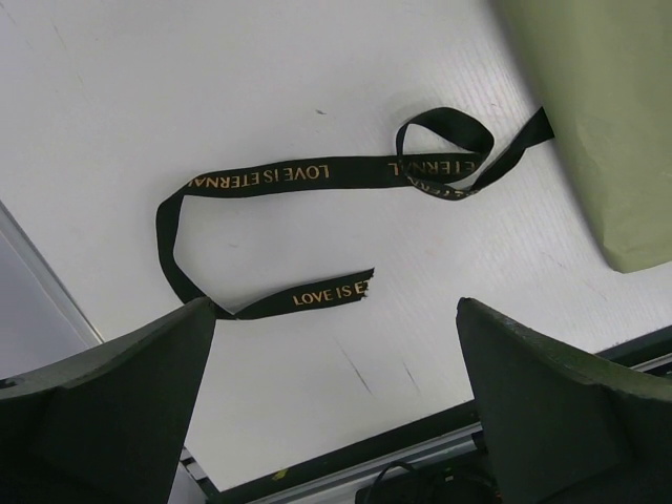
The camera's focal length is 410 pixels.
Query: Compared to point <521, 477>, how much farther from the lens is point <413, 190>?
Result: Around 213 mm.
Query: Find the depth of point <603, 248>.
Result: Around 297 mm.
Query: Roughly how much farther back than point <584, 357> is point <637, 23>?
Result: Around 165 mm.
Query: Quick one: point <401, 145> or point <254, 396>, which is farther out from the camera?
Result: Point <254, 396>.
